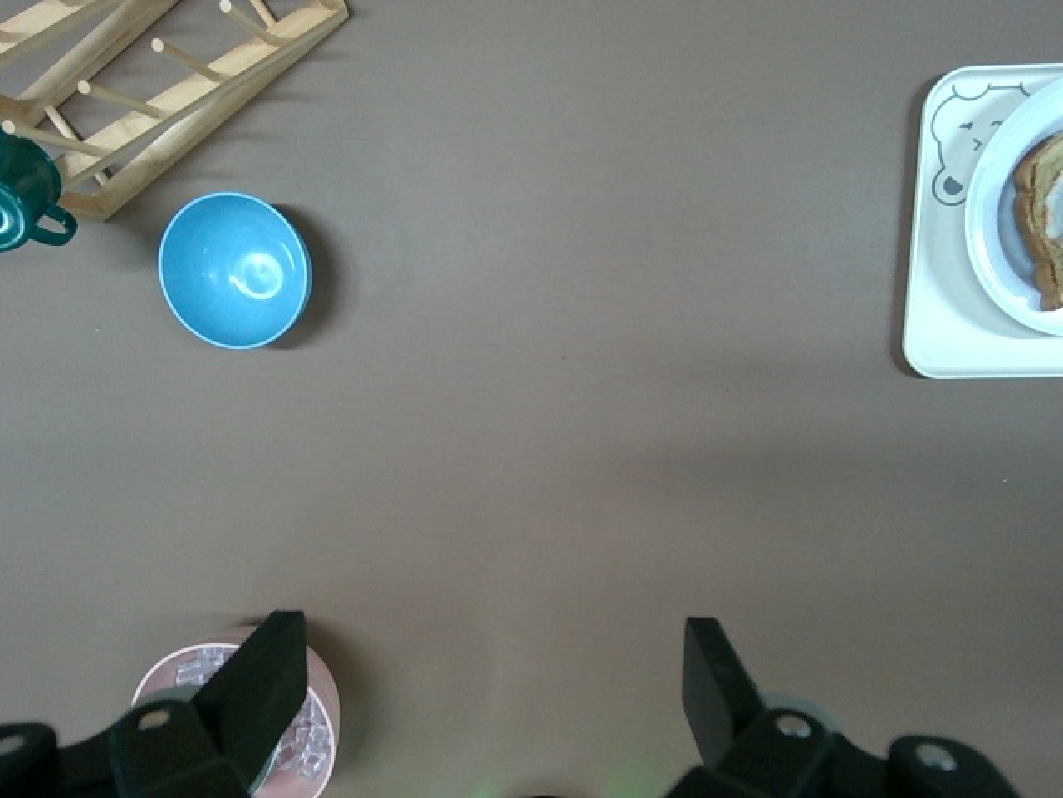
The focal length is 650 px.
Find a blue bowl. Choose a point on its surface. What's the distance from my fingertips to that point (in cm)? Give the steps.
Where the fingertips would meet: at (496, 650), depth ≈ 16.4 cm
Blue bowl: at (235, 261), depth ≈ 60.0 cm
Ahead = object depth − fingertip depth = 60.0 − 16.4 = 43.6 cm
Right of the fingertips ≈ -27.2 cm
Down from the fingertips ≈ -19.8 cm
Total distance = √(ahead² + right² + down²) = √(43.6² + (-27.2)² + (-19.8)²) = 55.1 cm
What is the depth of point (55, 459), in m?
0.656
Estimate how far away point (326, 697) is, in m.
0.626
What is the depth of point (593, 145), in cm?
57.8
